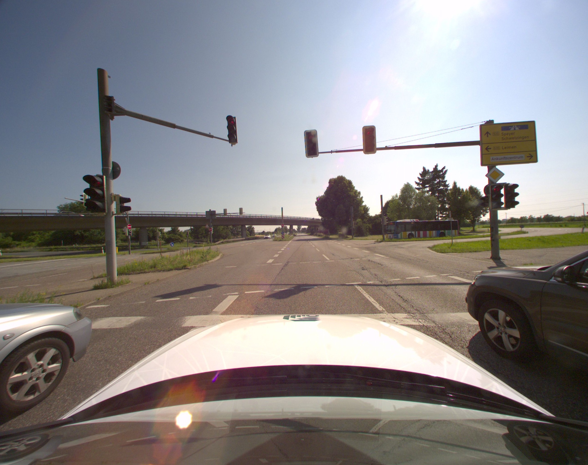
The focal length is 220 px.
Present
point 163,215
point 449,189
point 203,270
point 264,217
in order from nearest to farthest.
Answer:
point 203,270
point 163,215
point 449,189
point 264,217

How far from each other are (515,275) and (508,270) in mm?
147

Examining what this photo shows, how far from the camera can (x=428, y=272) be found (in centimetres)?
790

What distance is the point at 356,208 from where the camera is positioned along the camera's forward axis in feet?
162

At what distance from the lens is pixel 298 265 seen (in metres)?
10.3

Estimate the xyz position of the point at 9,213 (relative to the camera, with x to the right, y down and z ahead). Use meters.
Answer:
(-44.84, -2.64, 34.19)

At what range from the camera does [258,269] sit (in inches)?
368

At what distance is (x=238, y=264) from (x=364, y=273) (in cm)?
617

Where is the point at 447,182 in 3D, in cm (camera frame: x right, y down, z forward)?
(4025, -1300, 5924)

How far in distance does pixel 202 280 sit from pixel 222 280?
715mm

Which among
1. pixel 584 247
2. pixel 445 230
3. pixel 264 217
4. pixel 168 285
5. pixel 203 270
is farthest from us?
pixel 264 217

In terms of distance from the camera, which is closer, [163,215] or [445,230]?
[445,230]

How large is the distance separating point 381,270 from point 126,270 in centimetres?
1060

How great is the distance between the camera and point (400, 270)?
827cm

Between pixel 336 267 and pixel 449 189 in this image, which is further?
pixel 449 189

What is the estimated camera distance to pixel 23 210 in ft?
113

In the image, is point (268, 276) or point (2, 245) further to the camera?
point (2, 245)

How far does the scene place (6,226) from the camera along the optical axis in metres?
35.3

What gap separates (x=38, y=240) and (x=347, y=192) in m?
106

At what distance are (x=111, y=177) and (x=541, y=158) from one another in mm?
17593

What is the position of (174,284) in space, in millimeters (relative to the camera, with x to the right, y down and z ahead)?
(-3878, 1640, 6915)

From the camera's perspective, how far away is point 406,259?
11190 mm

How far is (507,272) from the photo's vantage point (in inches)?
105
